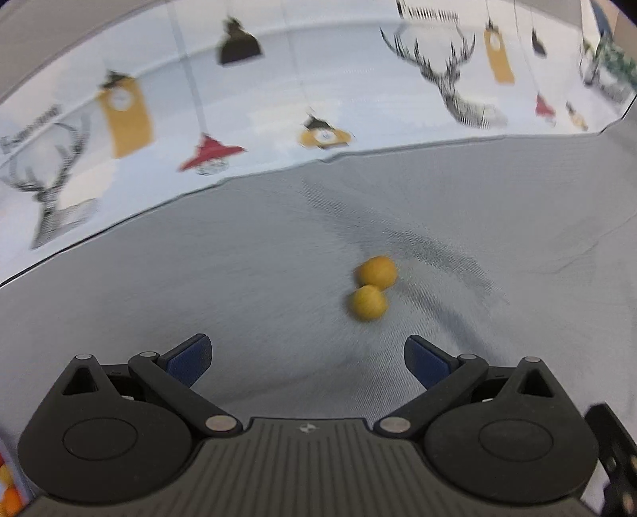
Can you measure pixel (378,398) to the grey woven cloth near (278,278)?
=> 4.5 in
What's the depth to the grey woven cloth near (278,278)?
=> 8.9 in
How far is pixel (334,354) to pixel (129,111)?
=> 14.6 in
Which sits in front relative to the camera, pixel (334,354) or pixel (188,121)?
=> Pixel (334,354)
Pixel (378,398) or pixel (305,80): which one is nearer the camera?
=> Pixel (378,398)
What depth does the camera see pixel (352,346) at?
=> 7.7 in
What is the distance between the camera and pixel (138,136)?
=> 12.1 in
